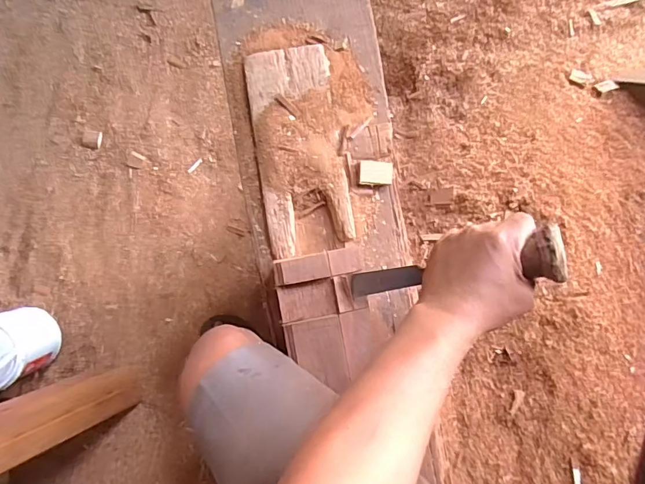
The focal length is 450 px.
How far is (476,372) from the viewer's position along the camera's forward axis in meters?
0.731

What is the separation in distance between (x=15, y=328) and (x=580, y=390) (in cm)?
119.1

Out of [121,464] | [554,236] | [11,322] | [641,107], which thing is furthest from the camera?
[121,464]

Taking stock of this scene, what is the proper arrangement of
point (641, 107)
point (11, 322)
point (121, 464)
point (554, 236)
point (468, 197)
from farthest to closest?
point (121, 464), point (11, 322), point (641, 107), point (468, 197), point (554, 236)

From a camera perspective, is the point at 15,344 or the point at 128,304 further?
the point at 128,304

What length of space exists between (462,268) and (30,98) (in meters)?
1.333

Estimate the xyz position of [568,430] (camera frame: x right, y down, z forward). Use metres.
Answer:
(0.372, 0.285, 0.686)

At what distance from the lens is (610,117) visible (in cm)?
97.6

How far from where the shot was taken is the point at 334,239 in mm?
582

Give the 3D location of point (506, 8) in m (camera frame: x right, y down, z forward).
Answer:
(0.475, -0.601, 1.171)

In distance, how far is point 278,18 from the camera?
0.585 meters

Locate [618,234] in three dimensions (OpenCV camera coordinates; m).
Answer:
(0.514, -0.013, 0.789)

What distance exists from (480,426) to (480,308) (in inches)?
16.17

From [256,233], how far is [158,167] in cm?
75.3

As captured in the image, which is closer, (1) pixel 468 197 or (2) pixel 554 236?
(2) pixel 554 236

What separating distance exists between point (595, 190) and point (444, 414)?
0.492 meters

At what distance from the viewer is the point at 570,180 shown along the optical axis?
852mm

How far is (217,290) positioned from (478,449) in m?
0.752

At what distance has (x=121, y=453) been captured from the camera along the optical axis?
1.219 metres

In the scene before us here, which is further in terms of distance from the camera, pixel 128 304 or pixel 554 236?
pixel 128 304

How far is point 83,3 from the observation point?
49.52 inches

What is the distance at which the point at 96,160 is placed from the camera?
1244mm

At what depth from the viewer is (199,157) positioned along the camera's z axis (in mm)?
1237
